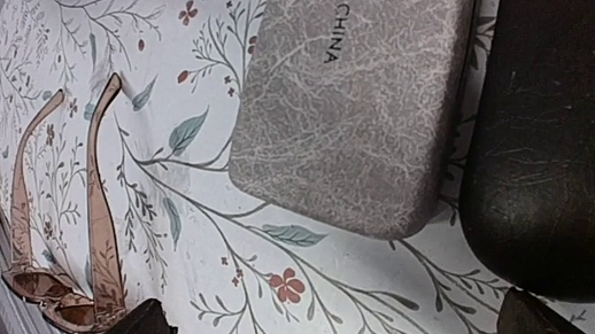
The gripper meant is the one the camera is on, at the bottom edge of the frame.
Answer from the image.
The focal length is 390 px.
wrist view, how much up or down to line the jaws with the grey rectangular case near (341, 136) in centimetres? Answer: up by 3.8
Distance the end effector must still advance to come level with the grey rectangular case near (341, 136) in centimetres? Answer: 3.3
